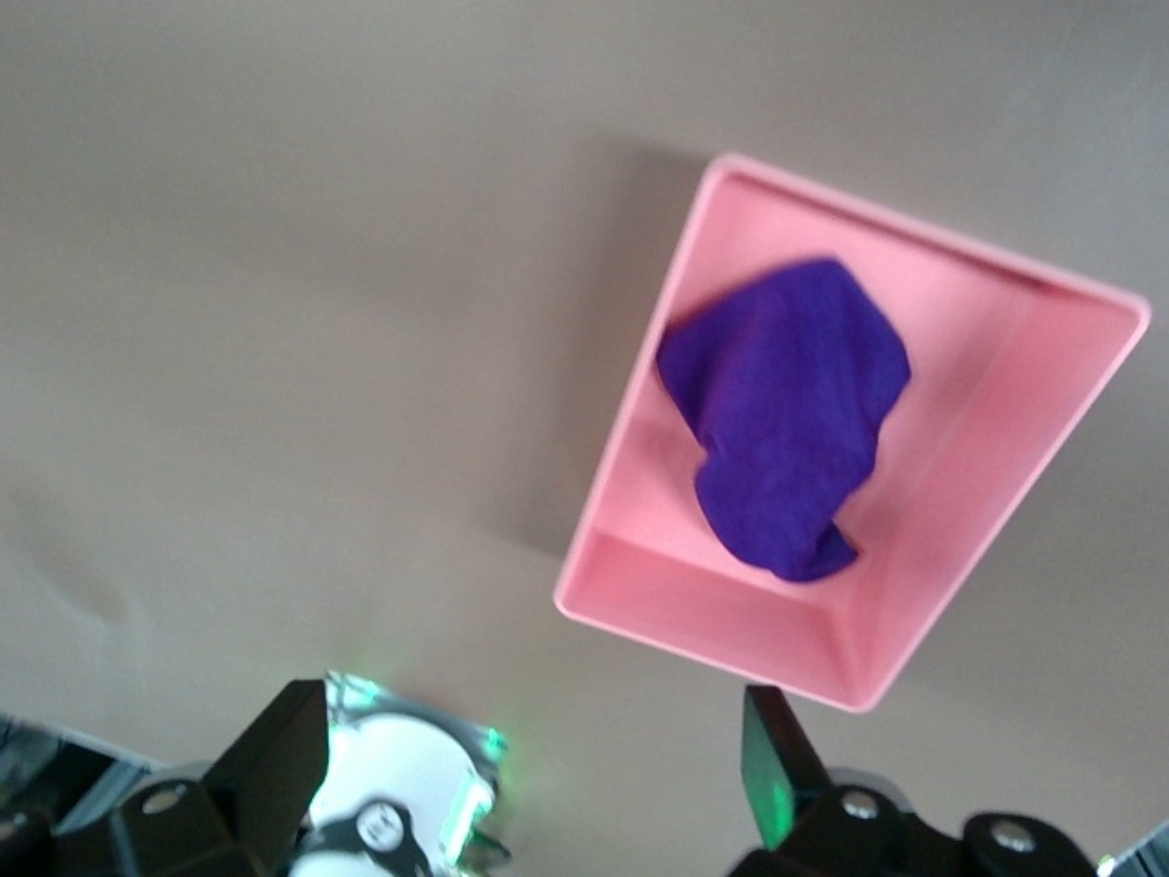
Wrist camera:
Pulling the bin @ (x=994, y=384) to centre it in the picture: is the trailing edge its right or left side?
Right.
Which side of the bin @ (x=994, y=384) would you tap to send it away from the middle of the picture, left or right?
Left.
